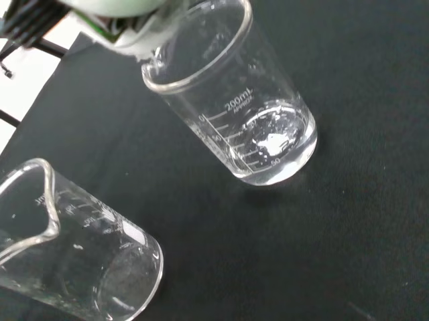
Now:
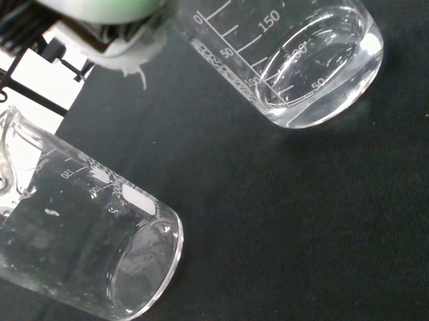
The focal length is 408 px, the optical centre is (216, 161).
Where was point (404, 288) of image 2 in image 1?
[325, 305]
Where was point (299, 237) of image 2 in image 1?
[258, 267]
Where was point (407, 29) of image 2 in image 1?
[333, 124]
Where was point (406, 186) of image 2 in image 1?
[329, 239]
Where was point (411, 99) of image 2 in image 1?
[333, 177]
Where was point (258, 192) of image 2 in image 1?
[225, 231]
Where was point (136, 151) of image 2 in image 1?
[107, 179]
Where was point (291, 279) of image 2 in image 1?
[252, 297]
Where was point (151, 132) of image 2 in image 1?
[121, 163]
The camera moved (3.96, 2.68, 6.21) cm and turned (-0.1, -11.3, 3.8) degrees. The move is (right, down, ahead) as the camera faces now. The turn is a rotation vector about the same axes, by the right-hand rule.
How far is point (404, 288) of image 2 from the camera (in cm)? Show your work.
Same point in image 1: (325, 305)
Lens distortion: small
With the camera's turn undone = (325, 305) rotated by (0.1, 11.3, -3.8) degrees = (428, 305)
Parallax in x = 428 - 404 = 24 px
Pixels from centre = 428 - 216 = 212 px
Depth = (focal length × move right - pixels from centre × move ahead) / parallax = (408 × 3.96 - 212 × 6.21) / 24 = (1615.68 - 1316.52) / 24 = 299.16 / 24 = 12.5 cm
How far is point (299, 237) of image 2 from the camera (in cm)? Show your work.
Same point in image 1: (258, 267)
Lens distortion: small
With the camera's turn undone = (258, 267) rotated by (0.1, 11.3, -3.8) degrees = (349, 265)
Parallax in x = 349 - 299 = 50 px
Pixels from centre = 349 - 216 = 133 px
Depth = (focal length × move right - pixels from centre × move ahead) / parallax = (408 × 3.96 - 133 × 6.21) / 50 = (1615.68 - 825.93) / 50 = 789.75 / 50 = 15.8 cm
